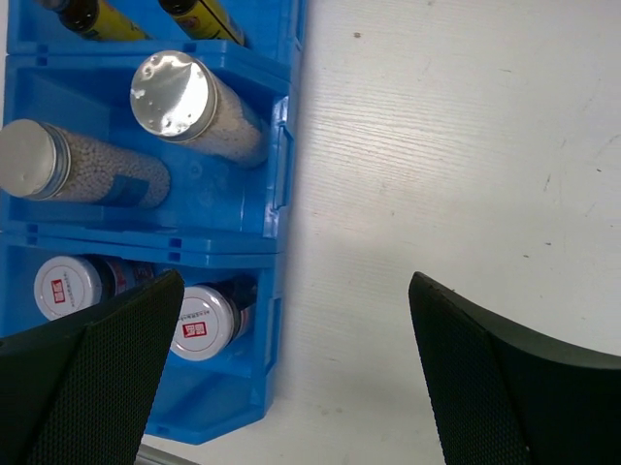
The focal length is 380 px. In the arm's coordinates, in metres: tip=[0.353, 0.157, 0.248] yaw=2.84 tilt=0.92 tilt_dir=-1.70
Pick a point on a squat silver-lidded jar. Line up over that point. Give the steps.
Squat silver-lidded jar: pixel (181, 104)
Where the gripper would land: (354, 257)
Offset right in the image ~ -0.098 m
Offset up in the image ~ 0.105 m
Image right, in the arm's axes = (cos(yaw), sin(yaw)) = (cos(2.84), sin(2.84)) = (-0.955, 0.297)
Image up, in the arm's axes = (-sin(yaw), cos(yaw)) = (-0.297, -0.955)
Move = offset right * image right + offset up * image up = -0.098 * (-0.955, 0.297) + 0.105 * (-0.297, -0.955) = (0.062, -0.129) m
Goal = tip + move = (0.353, 0.157) + (0.062, -0.129) = (0.415, 0.028) m
Distance to move = sqrt(0.062**2 + (-0.129)**2) = 0.143 m
Already lined up (within 0.02 m)? 0.143 >= 0.02, so no
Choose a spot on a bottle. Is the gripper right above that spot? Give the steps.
Bottle: pixel (93, 19)
Where the gripper would land: (354, 257)
Offset right in the image ~ -0.206 m
Offset up in the image ~ 0.198 m
Image right, in the arm's axes = (cos(yaw), sin(yaw)) = (cos(2.84), sin(2.84)) = (-0.955, 0.297)
Image up, in the arm's axes = (-sin(yaw), cos(yaw)) = (-0.297, -0.955)
Move = offset right * image right + offset up * image up = -0.206 * (-0.955, 0.297) + 0.198 * (-0.297, -0.955) = (0.138, -0.250) m
Goal = tip + move = (0.353, 0.157) + (0.138, -0.250) = (0.491, -0.093) m
Distance to move = sqrt(0.138**2 + (-0.250)**2) = 0.286 m
Lined up (within 0.02 m)? 0.286 >= 0.02, so no
